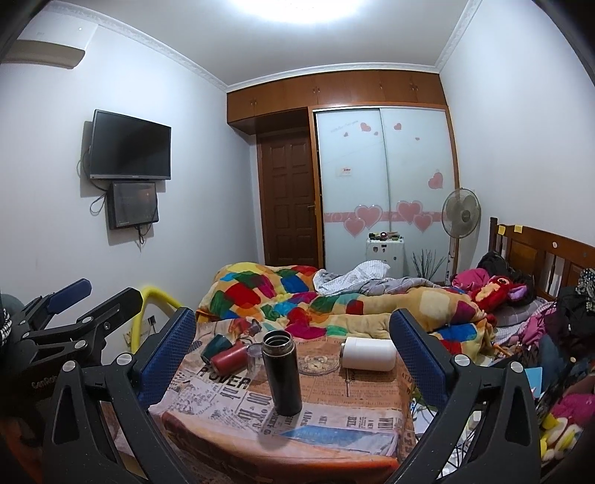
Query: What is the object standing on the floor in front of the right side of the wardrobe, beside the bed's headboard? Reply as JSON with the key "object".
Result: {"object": "fan"}
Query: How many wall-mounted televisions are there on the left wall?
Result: There is one television on the left wall.
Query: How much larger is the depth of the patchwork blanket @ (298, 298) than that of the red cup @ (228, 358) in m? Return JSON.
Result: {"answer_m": 0.616}
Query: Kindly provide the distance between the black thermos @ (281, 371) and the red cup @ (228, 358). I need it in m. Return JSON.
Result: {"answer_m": 0.245}
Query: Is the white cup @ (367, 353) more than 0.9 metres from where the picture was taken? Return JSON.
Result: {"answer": false}
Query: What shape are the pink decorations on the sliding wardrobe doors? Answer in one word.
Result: Heart
